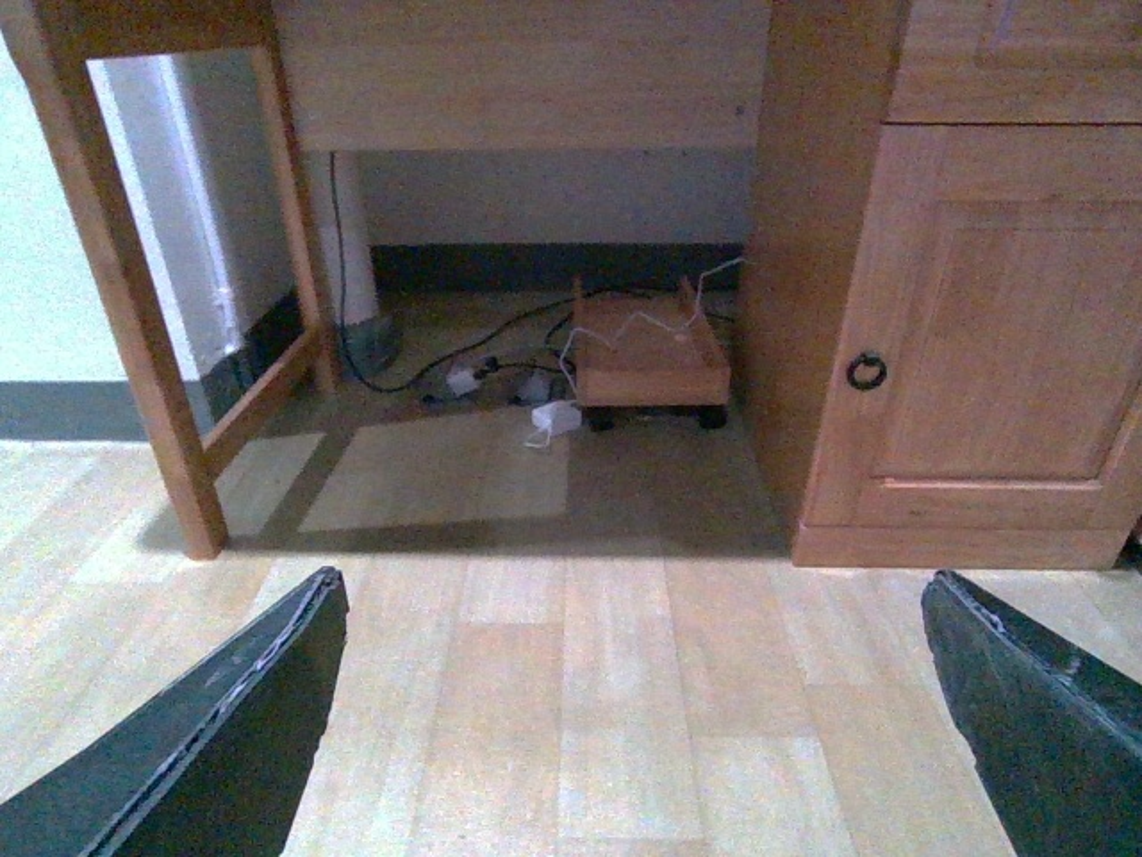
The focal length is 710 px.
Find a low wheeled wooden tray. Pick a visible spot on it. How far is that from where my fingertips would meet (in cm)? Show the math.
Where the fingertips would meet: pixel (627, 596), depth: about 10.0 cm
Low wheeled wooden tray: pixel (655, 366), depth: about 120.8 cm
Forward = object depth - fingertip depth = 120.8 - 10.0 = 110.8 cm
Right of the fingertips: about 13.5 cm
Down from the fingertips: about -14.1 cm
Distance = sqrt(forward^2 + right^2 + down^2) = sqrt(110.8^2 + 13.5^2 + (-14.1)^2) = 112.5 cm
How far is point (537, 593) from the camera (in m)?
0.873
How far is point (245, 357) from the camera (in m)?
1.155
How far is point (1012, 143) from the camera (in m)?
0.653
